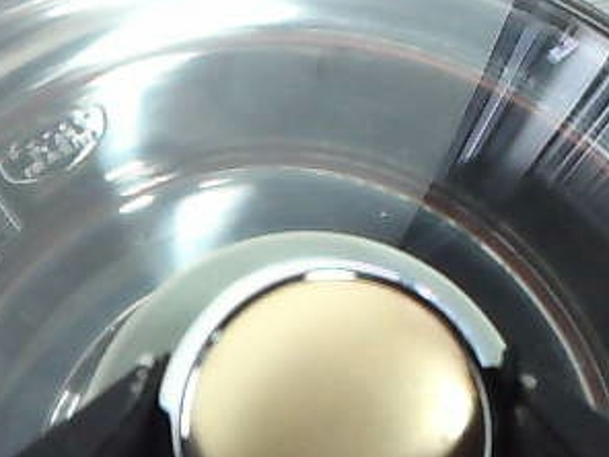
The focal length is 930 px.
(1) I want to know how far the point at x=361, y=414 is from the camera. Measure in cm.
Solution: 11.1cm
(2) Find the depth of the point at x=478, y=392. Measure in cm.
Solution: 11.5cm
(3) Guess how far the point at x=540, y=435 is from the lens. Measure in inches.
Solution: 4.1in
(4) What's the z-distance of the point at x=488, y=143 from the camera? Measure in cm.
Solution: 22.6cm
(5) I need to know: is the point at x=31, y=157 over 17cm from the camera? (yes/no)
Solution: yes
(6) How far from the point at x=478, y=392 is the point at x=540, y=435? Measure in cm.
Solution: 1.2cm
